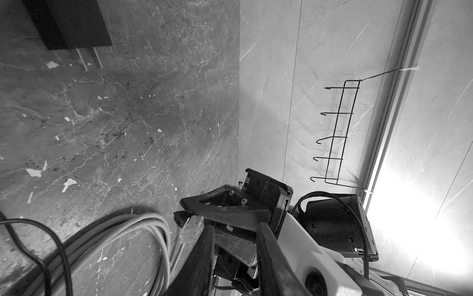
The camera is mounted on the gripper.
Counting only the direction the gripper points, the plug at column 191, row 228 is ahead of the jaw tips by 0.5 inches.
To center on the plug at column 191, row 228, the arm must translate left.
